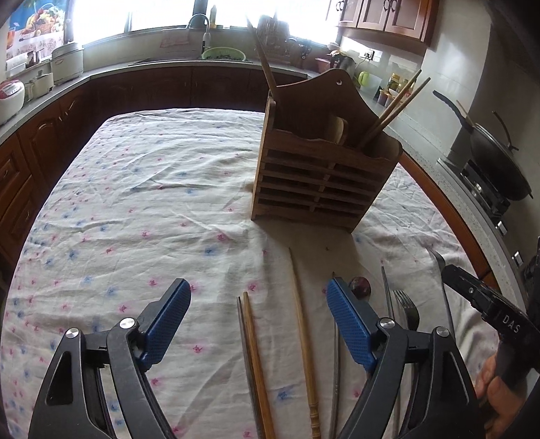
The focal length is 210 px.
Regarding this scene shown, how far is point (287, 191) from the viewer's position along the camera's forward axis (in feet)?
0.756

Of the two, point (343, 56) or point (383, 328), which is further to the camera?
point (343, 56)

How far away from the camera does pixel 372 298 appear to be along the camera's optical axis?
8.46 inches

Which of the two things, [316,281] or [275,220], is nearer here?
[316,281]

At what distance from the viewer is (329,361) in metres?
0.159

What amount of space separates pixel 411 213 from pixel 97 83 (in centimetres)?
165.3

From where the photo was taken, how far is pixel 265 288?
20.0cm

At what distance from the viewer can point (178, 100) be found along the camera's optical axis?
3.624ft

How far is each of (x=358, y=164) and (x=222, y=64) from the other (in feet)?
4.026

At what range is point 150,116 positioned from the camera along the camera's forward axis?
0.417m

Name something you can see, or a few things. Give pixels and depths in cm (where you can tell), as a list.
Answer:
- tablecloth (146, 190): 25.4 cm
- turned wooden chopstick (304, 336): 17.3 cm
- wooden utensil holder (319, 176): 21.7 cm
- wok (500, 162)

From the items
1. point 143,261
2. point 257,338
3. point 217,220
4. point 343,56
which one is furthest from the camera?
point 343,56

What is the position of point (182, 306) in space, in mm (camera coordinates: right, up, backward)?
(-43, -44, -96)

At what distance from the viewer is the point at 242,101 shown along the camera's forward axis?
1.216 meters

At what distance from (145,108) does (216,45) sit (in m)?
0.772

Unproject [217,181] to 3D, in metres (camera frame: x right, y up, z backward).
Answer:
(-0.073, 0.054, -0.293)

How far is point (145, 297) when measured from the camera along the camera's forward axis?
0.164 meters

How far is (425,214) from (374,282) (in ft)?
0.837
